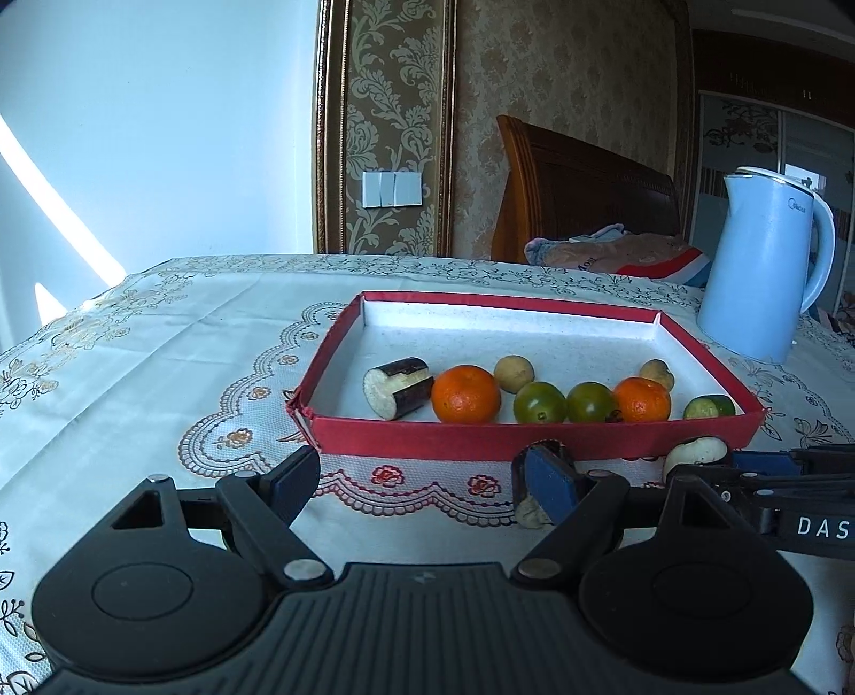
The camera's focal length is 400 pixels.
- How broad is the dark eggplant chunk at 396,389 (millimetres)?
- 44 millimetres, roughly.
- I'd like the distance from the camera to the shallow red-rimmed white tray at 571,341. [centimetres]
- It's 36.9 centimetres away.
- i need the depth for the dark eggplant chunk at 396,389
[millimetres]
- 246 millimetres.
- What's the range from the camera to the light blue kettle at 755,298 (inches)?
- Estimated at 14.0 inches.
